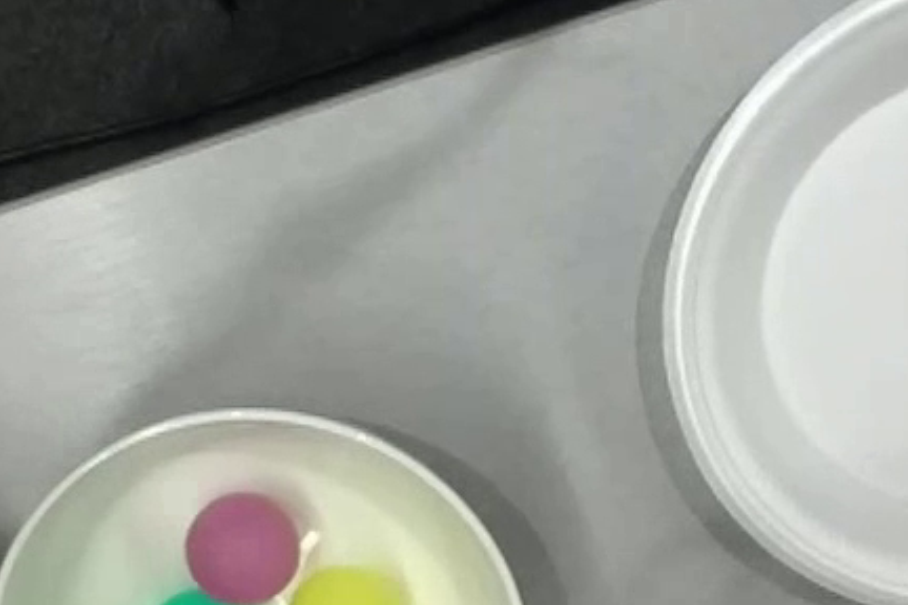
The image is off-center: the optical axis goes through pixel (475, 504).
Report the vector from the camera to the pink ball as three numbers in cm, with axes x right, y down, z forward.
(-7.6, 1.0, 52.2)

